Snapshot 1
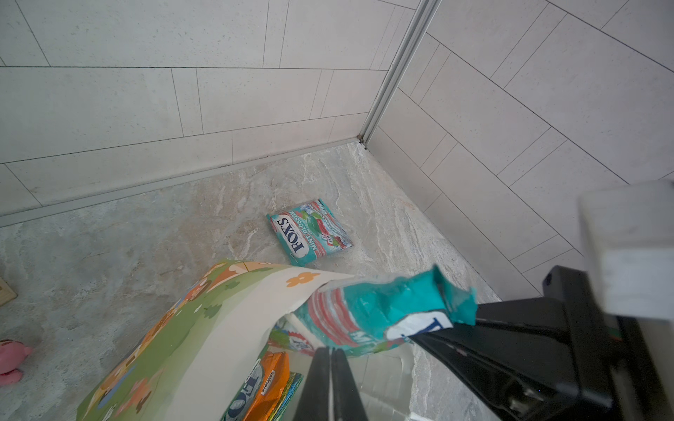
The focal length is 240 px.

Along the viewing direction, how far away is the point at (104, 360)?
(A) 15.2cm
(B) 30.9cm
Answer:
B
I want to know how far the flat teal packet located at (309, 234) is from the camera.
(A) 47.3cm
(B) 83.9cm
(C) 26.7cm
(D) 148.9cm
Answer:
A
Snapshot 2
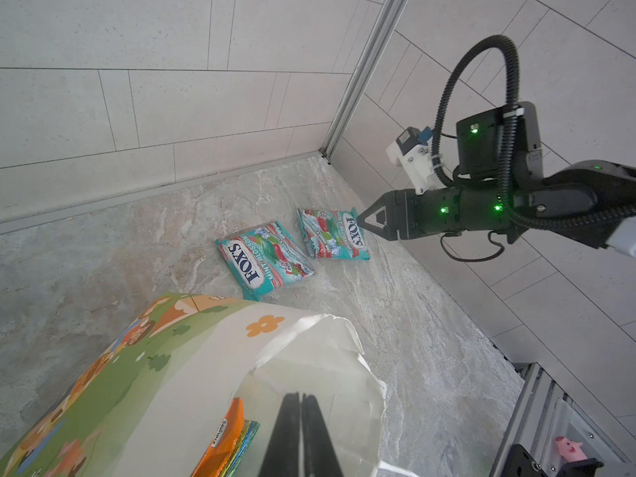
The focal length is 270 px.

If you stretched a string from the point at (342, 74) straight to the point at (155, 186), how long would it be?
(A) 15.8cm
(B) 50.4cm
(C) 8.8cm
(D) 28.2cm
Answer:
B
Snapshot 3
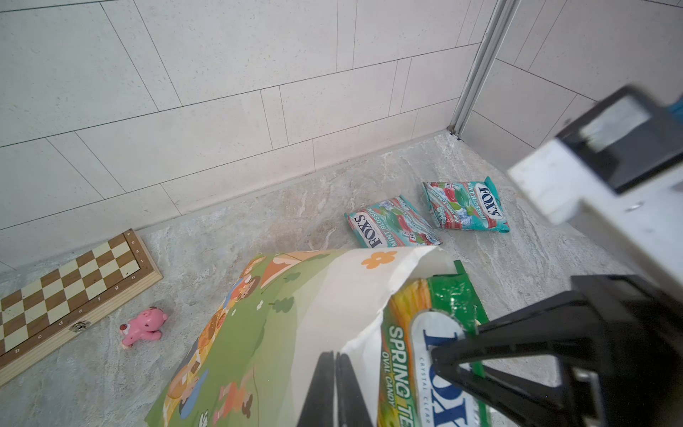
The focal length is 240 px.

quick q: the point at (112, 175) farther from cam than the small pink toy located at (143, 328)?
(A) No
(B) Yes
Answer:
B
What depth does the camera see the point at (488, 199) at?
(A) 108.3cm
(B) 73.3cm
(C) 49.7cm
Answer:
C
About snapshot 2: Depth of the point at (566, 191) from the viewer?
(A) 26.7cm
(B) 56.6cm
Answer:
A
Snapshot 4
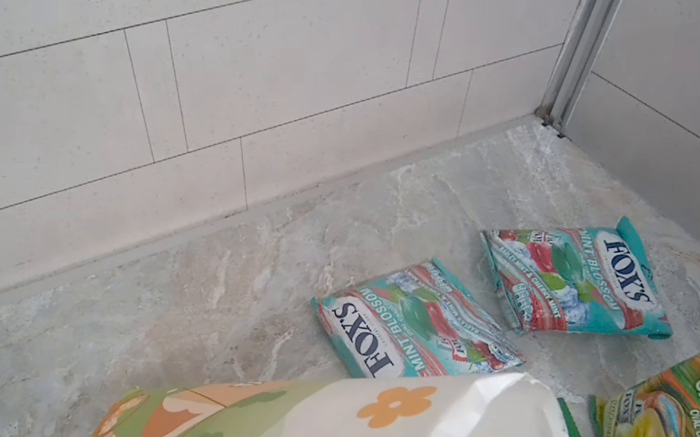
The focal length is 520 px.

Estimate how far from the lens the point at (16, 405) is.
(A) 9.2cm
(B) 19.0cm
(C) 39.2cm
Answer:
C
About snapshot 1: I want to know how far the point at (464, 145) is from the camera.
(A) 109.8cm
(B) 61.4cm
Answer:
B
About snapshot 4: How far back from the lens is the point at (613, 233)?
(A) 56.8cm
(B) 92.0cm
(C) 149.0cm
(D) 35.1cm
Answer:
A
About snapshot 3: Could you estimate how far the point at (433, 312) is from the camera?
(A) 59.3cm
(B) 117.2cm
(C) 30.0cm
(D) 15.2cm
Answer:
D
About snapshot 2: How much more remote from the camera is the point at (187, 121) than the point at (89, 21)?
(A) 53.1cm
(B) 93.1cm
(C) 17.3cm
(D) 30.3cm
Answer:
C
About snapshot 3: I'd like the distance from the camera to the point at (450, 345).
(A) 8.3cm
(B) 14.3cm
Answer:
B
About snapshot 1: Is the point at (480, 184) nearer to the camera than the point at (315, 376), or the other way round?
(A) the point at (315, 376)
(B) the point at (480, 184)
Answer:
A
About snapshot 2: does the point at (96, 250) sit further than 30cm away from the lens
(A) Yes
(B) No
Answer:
A
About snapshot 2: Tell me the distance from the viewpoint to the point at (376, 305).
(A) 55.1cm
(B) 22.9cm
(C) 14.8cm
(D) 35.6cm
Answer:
A
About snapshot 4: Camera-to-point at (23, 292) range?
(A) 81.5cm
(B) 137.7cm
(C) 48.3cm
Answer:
C
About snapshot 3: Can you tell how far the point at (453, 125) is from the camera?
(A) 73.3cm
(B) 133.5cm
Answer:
A
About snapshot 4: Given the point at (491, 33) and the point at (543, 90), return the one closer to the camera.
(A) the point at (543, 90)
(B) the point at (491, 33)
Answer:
B
